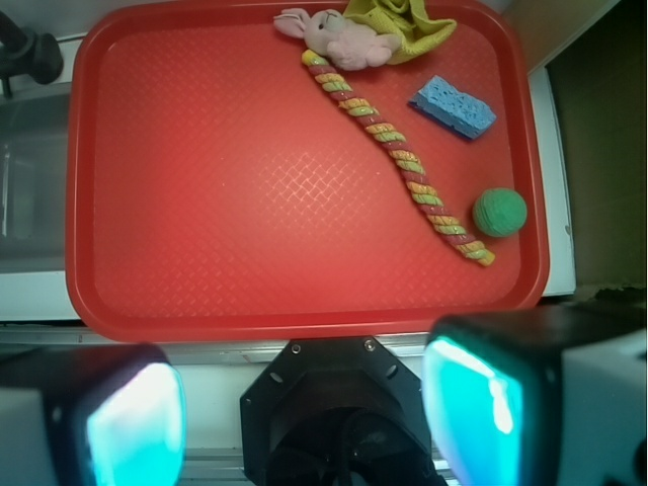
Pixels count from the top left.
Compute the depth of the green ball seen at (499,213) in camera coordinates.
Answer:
I'd estimate 10.3in.
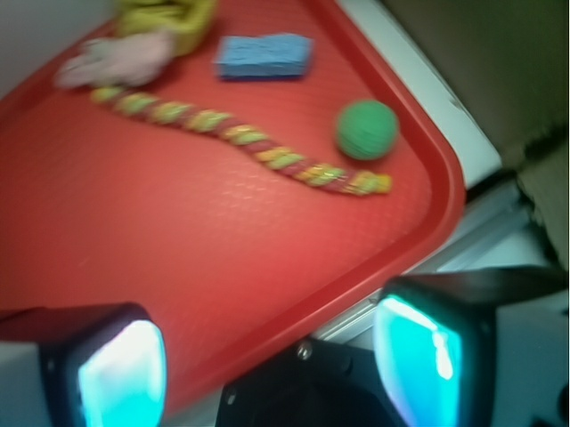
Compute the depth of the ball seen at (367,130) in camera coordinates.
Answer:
I'd estimate 7.4in.
